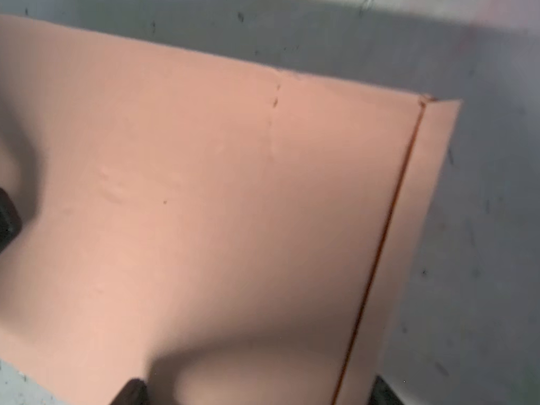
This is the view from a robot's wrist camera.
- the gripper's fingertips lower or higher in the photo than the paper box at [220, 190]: lower
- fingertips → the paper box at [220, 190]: 5 centimeters
